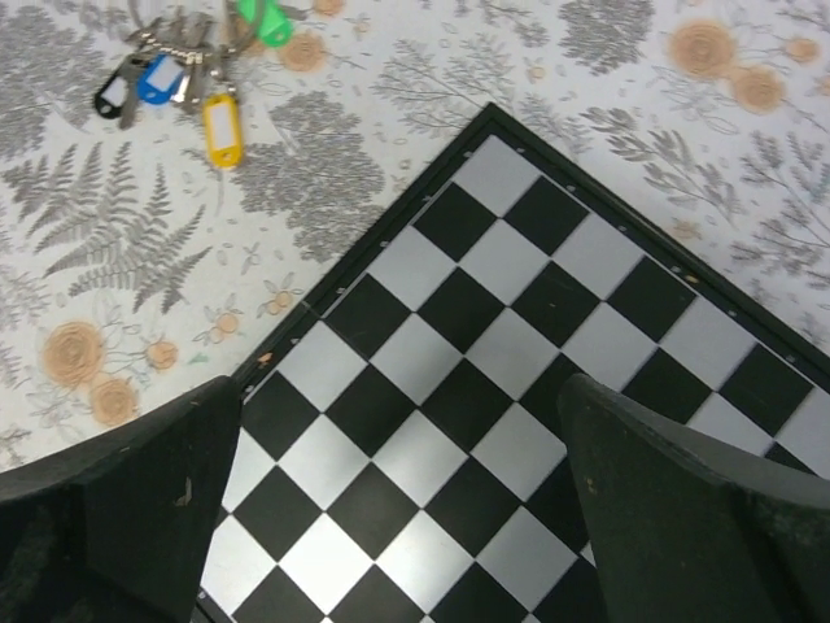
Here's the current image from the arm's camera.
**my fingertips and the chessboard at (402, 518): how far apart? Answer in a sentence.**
It's 15.8 centimetres.

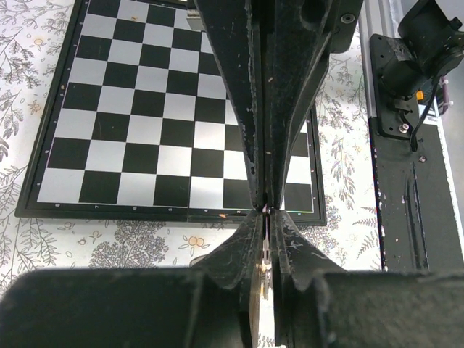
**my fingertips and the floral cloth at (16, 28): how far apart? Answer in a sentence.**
It's 44.1 centimetres.

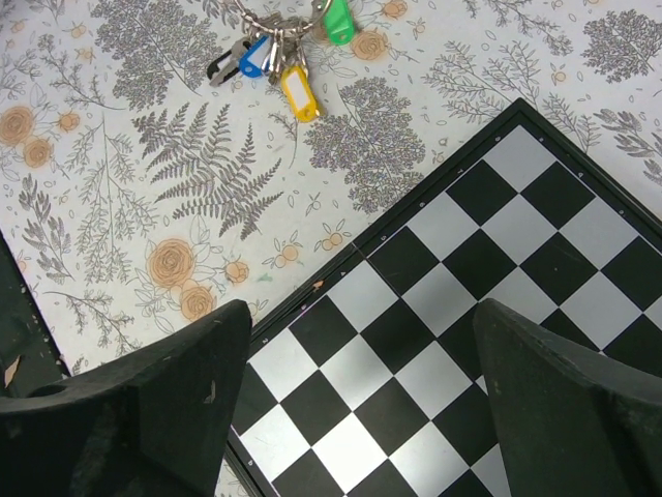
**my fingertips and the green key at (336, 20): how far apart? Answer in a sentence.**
It's 30.9 centimetres.

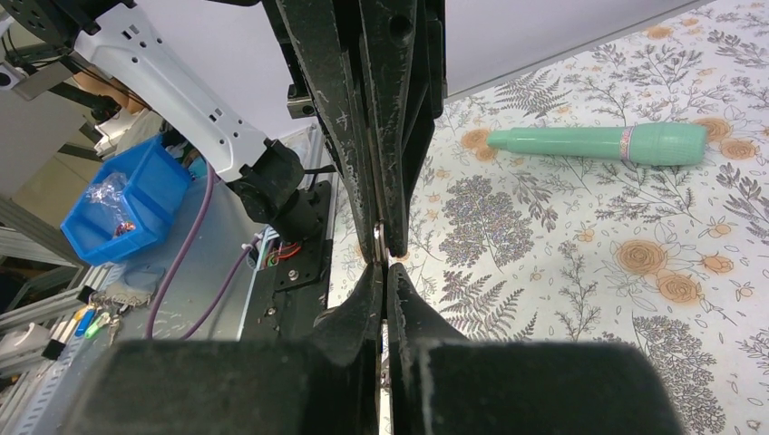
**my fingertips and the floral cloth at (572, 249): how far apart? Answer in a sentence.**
It's 30.8 centimetres.

